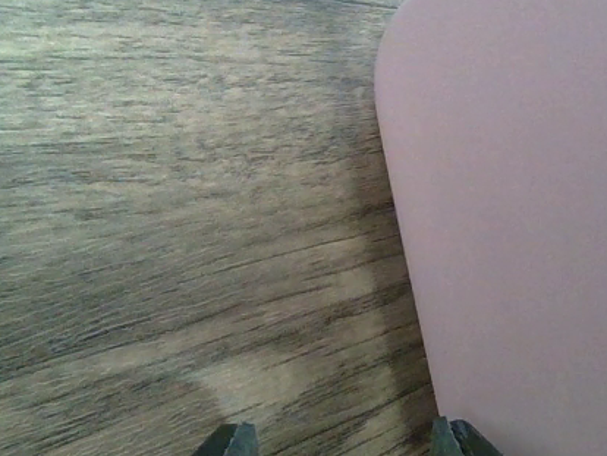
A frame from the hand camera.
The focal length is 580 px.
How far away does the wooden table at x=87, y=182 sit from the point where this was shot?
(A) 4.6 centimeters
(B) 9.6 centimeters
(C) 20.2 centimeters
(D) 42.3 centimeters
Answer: B
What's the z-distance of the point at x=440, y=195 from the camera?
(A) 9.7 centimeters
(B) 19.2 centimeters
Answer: A
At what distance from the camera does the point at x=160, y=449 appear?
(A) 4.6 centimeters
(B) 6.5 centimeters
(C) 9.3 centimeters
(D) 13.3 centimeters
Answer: C
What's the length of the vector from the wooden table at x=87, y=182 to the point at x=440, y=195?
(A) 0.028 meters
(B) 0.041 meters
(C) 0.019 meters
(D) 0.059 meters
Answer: D
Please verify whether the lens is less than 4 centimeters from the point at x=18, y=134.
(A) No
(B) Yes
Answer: A
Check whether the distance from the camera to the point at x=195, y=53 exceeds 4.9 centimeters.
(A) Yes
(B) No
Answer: A
